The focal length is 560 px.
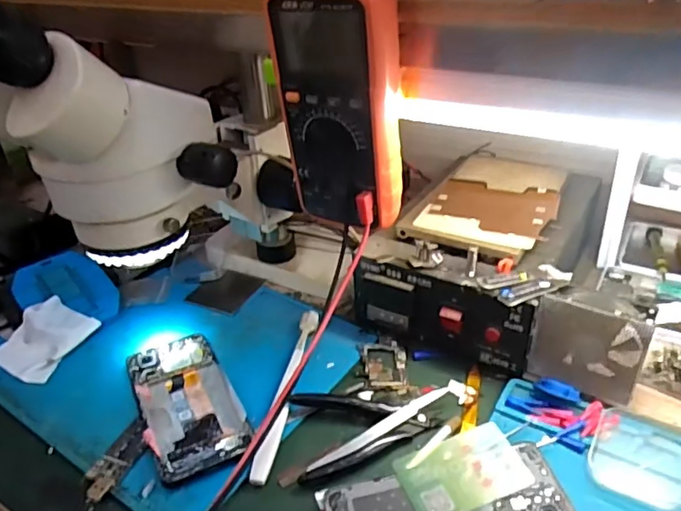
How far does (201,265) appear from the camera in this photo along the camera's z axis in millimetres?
654

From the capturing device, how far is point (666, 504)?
37.2cm

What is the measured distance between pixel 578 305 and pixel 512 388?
3.50 inches

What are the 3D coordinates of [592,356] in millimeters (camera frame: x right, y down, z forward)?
(197, 79, 441)

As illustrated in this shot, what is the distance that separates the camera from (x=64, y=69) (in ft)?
1.099

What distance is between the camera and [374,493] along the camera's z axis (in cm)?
38.4

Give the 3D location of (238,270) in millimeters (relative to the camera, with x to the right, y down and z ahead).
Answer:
(-114, 17, 630)

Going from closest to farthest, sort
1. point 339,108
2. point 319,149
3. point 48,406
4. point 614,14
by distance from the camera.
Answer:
point 614,14 → point 339,108 → point 319,149 → point 48,406

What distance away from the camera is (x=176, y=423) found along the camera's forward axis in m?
0.443

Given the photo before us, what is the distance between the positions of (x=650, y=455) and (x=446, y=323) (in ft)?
0.572

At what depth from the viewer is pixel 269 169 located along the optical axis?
529 millimetres

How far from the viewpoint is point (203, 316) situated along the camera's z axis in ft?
1.885

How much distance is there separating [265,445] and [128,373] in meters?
0.155

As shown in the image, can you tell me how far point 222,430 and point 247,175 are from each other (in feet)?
0.737

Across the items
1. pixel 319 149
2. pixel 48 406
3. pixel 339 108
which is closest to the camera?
pixel 339 108

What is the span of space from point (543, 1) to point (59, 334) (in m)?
0.491

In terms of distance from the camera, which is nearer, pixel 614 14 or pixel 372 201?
pixel 614 14

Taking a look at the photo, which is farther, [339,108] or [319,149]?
[319,149]

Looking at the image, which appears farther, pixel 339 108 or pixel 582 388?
pixel 582 388

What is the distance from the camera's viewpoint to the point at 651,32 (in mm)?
316

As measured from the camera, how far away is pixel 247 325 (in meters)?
0.556

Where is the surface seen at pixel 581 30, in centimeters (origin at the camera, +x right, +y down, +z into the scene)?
(14.2, -13.3, 33.2)

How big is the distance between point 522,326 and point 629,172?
21.9 centimetres
